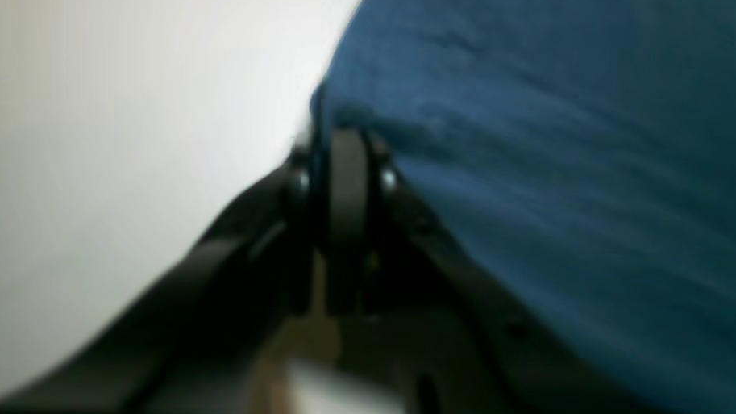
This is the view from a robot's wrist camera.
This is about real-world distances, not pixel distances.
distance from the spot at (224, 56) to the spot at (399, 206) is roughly 5.6 inches
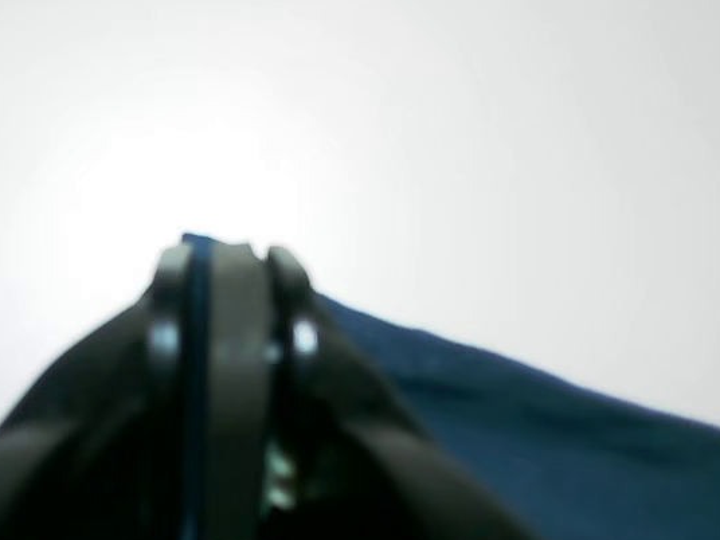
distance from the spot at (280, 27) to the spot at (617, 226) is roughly 3.1 inches
